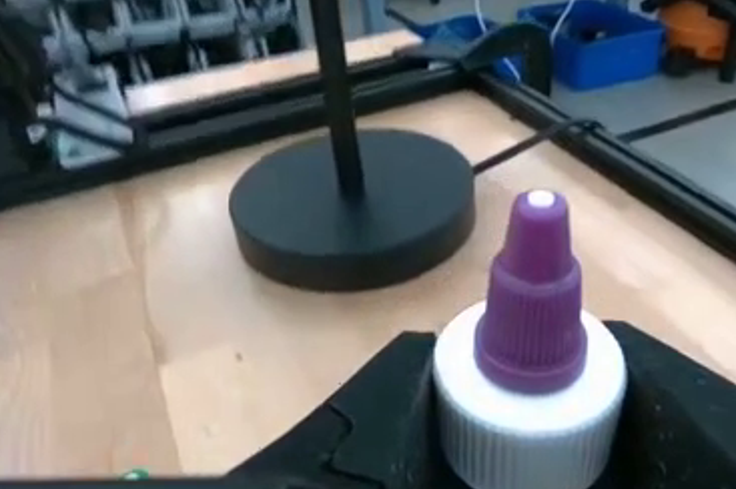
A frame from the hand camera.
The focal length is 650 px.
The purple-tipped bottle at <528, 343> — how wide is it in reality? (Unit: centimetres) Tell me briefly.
That'd be about 1.1 centimetres.

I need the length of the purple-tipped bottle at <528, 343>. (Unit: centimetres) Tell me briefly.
Best guess, 2.5 centimetres.

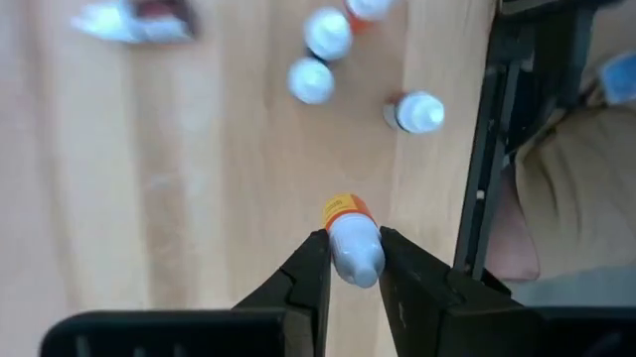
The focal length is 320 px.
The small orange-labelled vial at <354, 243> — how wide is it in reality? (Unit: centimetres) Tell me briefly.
That'd be about 1.5 centimetres.

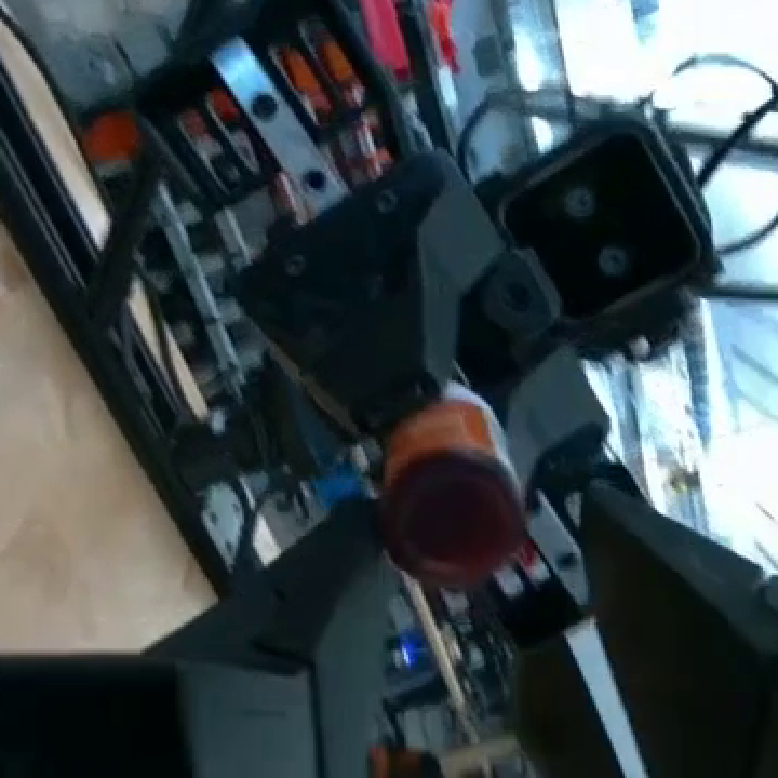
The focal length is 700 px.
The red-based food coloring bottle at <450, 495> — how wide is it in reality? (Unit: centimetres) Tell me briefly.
That'd be about 1.9 centimetres.

